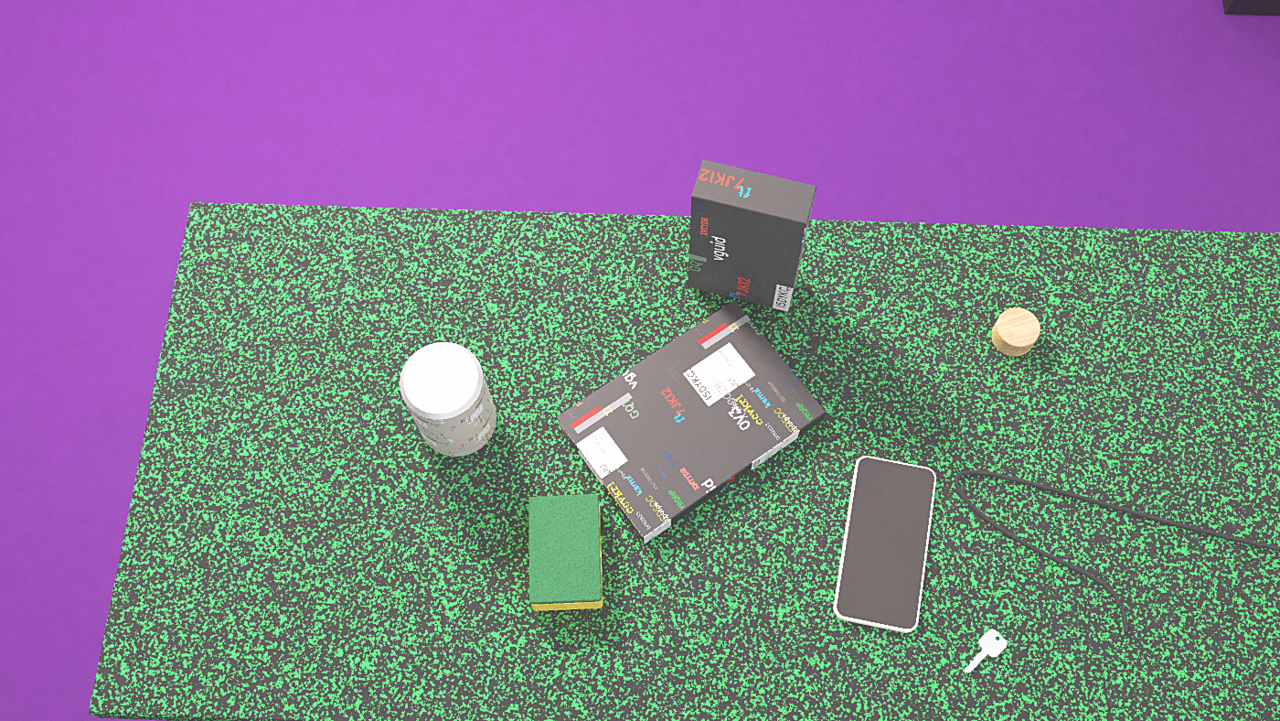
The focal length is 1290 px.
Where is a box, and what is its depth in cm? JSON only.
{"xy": [747, 234], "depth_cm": 116.0}
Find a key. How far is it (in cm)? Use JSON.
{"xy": [987, 648], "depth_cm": 114.6}
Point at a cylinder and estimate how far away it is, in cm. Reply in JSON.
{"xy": [1016, 331], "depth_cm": 124.0}
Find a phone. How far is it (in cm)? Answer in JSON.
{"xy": [885, 544], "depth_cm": 117.8}
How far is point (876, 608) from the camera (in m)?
1.16
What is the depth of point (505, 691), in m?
1.14
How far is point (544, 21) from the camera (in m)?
2.28
